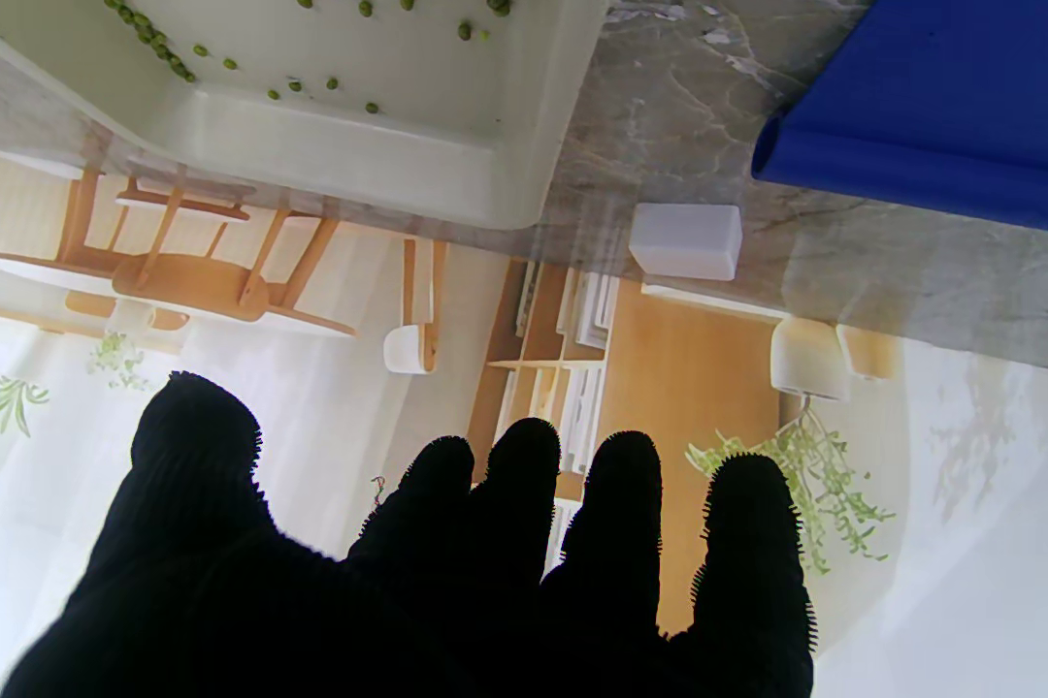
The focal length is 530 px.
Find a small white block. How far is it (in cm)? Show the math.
Pixel: (687, 240)
Edge pixels: (629, 240), (741, 243)
Apparent size = sqrt((741 - 629)^2 + (243 - 240)^2) = 112 px
True size: about 6.3 cm
Distance from the camera = focal length * true size / apparent size = 530 * 6.3 / 112 = 29.8 cm
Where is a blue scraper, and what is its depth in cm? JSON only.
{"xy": [933, 116], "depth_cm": 17.8}
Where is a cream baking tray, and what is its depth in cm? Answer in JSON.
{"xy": [400, 164], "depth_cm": 29.0}
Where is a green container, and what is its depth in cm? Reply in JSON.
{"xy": [354, 149], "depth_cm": 29.1}
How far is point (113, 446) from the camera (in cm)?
48.3
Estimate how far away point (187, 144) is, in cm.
29.6
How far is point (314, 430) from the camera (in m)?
0.481
